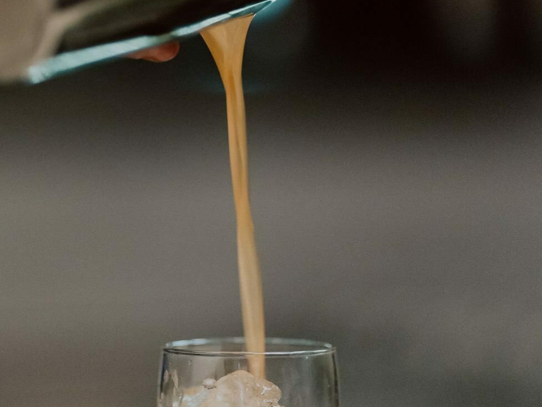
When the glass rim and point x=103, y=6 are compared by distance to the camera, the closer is point x=103, y=6.
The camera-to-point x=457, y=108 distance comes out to 1.22 m.
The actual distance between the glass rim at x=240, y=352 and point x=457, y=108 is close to 0.39 m.
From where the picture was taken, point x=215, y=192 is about 1.17 m away.
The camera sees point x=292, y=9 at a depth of 1.17 m.
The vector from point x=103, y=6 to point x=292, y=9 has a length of 0.55 m.
